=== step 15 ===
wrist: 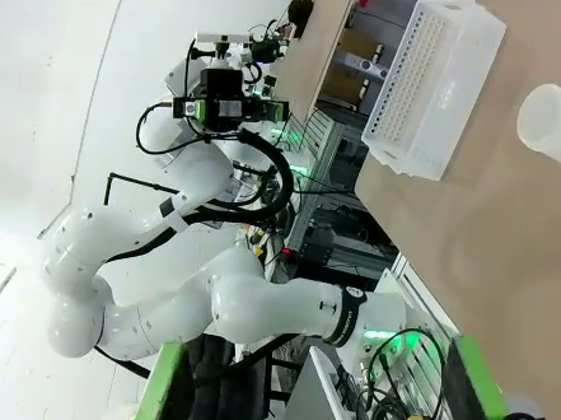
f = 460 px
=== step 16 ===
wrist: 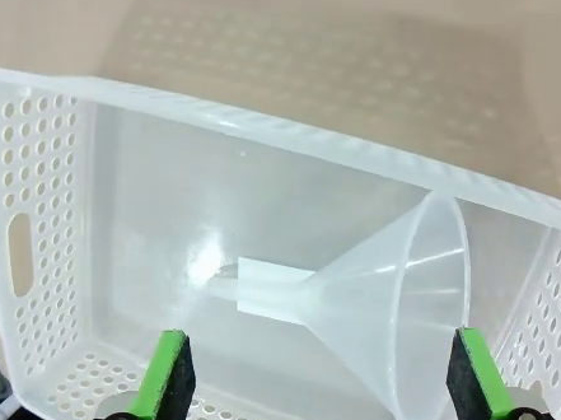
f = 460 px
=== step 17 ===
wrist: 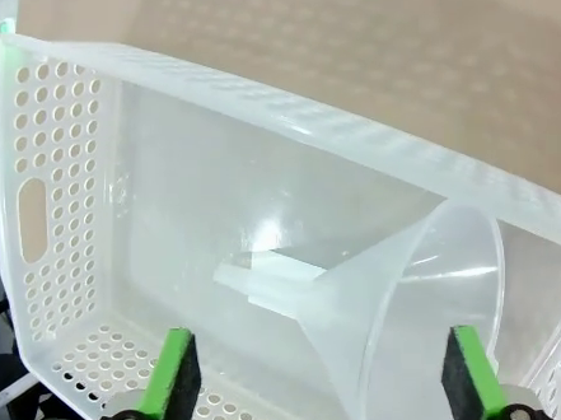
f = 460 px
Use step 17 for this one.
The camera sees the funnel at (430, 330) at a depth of 0.19 metres.
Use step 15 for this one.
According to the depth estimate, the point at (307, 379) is 1.14 metres from the camera.
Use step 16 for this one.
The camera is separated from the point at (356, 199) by 0.23 metres.
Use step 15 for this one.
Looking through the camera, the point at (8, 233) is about 3.77 metres away.
